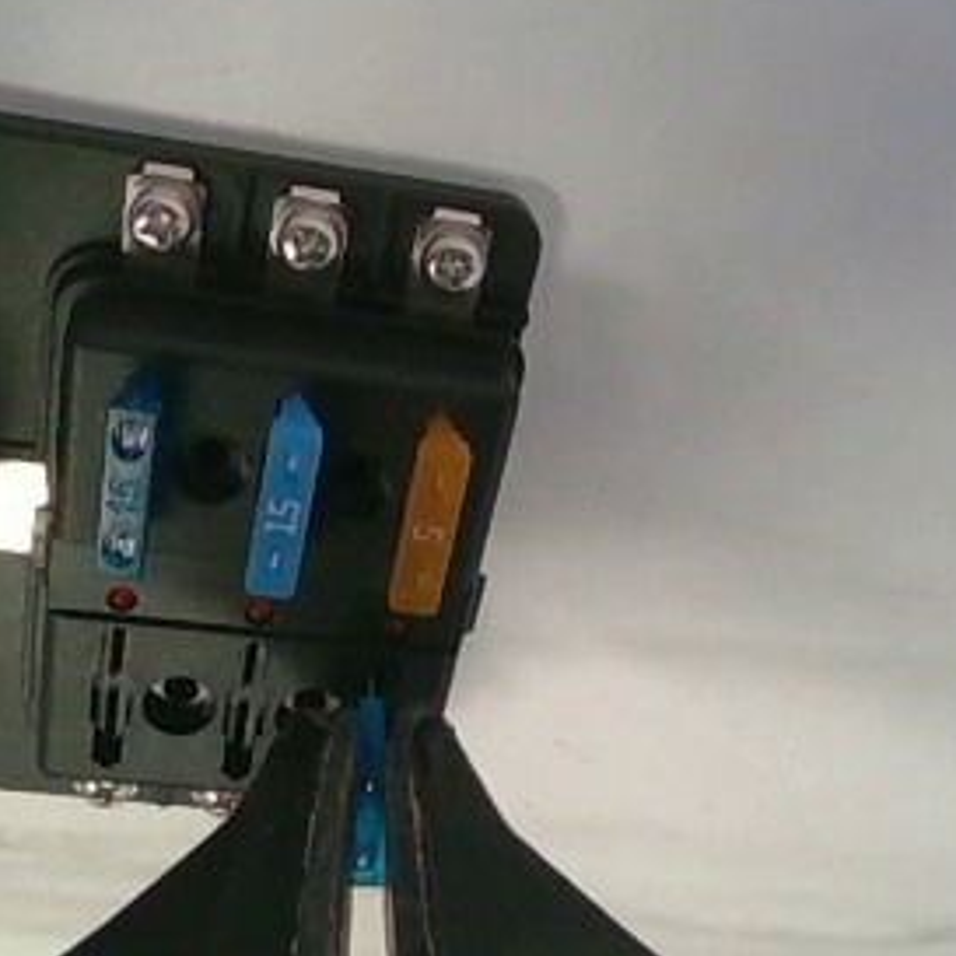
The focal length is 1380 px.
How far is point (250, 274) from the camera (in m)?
0.148
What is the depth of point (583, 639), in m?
0.183
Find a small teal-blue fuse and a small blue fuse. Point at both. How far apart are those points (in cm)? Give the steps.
Small teal-blue fuse: pixel (295, 442), depth ≈ 13.4 cm
Small blue fuse: pixel (131, 418), depth ≈ 13.3 cm
Offset in the image plane ≈ 1.6 cm
Depth offset = 13.4 - 13.3 = 0.1 cm
Straight-line distance = √(offset in the image plane² + depth offset²) = √(1.6² + 0.1²) = 1.6 cm
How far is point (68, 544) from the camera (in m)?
0.147
